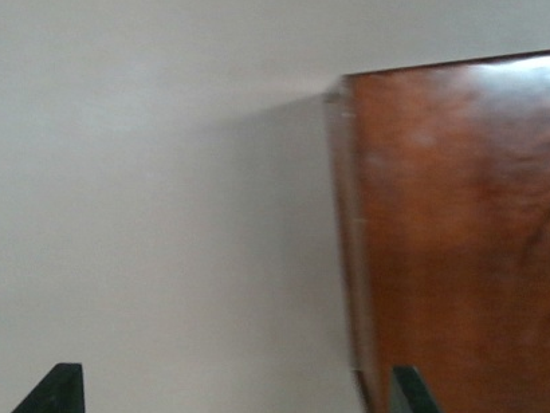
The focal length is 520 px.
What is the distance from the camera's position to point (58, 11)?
0.60 meters

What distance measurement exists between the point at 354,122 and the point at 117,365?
1.497 ft

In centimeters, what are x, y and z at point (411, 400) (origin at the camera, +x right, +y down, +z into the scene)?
(3.4, 4.8, 13.0)

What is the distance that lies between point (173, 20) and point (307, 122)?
0.20 metres

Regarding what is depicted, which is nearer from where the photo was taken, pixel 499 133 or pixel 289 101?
pixel 499 133

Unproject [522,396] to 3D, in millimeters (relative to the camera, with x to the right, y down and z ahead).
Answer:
(202, 155, 428)

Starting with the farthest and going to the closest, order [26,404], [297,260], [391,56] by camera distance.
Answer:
[297,260] > [391,56] > [26,404]

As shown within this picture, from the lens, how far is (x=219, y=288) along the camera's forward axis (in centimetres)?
64.1

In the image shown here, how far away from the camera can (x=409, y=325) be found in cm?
42.0

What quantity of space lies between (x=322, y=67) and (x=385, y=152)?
0.765 feet

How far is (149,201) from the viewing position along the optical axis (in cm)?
62.7

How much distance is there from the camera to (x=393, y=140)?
0.40 metres

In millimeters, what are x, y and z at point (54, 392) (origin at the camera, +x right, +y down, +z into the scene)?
(-56, 47, 130)

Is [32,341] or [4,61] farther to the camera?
[32,341]

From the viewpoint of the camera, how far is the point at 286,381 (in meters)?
0.66

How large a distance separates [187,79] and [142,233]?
7.61 inches

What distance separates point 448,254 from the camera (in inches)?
16.18

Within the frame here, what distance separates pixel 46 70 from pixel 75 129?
7.7cm

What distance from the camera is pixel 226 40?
59.7cm

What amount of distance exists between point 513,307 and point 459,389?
8.0 centimetres

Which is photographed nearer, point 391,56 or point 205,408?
point 391,56

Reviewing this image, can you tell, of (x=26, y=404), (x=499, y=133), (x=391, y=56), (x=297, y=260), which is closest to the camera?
(x=26, y=404)

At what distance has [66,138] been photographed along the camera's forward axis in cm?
61.9
